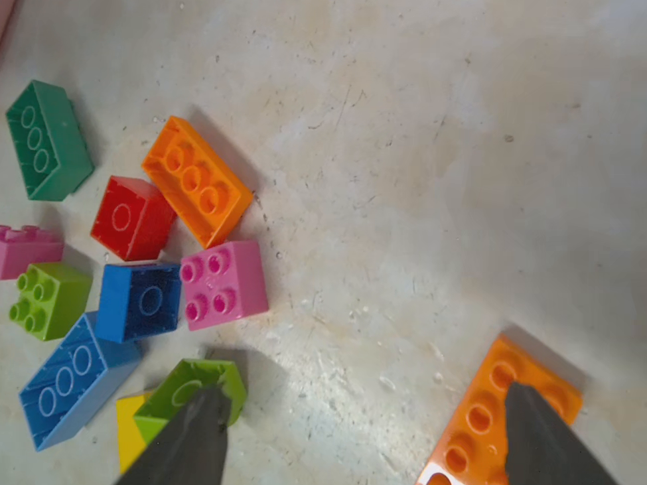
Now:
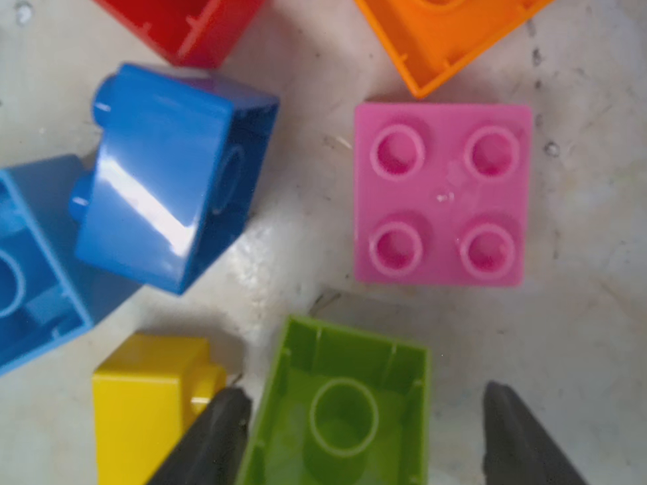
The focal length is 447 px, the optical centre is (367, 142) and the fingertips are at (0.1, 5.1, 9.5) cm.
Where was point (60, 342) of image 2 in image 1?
[98, 379]
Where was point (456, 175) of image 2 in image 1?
[207, 275]
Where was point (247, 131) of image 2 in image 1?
[160, 280]
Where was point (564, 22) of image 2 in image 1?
[271, 200]
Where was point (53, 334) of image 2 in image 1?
[97, 376]
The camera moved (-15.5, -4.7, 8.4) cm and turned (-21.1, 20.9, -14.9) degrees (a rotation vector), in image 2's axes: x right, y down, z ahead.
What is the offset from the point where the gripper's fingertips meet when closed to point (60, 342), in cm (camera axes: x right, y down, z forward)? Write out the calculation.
Match in image 1: (98, 379)
Lens distortion: small
Corrected for the turn = (98, 379) rotated by (21.1, -20.9, 14.9) degrees = (-199, 128)
Shift in x = -199 - 60 = -259 px
Pixels from centre = -199 - 367 = -566 px
Depth = (focal length × move right - pixels from centre × move ahead) / shift = (447 × (-15.5) - (-566) × 8.4) / (-259) = (-6928.5 - (-4754.4)) / (-259) = -2174.1 / (-259) = 8.4 cm
Right of the camera ≈ -5.8 cm
Down from the camera ≈ 3.5 cm
From the fingertips = (right, down, depth) - fingertips = (-5.8, 3.5, 8.4) - (0.1, 5.1, 9.5) = (-5.9, -1.6, -1.1) cm
Between the fingers? no
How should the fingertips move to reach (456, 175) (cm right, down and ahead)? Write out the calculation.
Match in image 1: (207, 275)
Lens distortion: small
Corrected for the turn = (207, 275) rotated by (21.1, -20.9, 14.9) degrees = (-22, 38)
Shift in x = -22 - 456 = -478 px
Pixels from centre = -22 - 367 = -389 px
Depth = (focal length × move right - pixels from centre × move ahead) / shift = (447 × (-15.5) - (-389) × 8.4) / (-478) = (-6928.5 - (-3267.6)) / (-478) = -3660.9 / (-478) = 7.7 cm
Right of the camera = (x - centre x) × depth / focal length = (456 - 367) × 7.7 / 447 = 1.5 cm
Down from the camera = (y - centre y) × depth / focal length = (175 - 142) × 7.7 / 447 = 0.6 cm
From the fingertips = (right, down, depth) - fingertips = (1.5, 0.6, 7.7) - (0.1, 5.1, 9.5) = (1.4, -4.5, -1.8) cm
Between the fingers? no
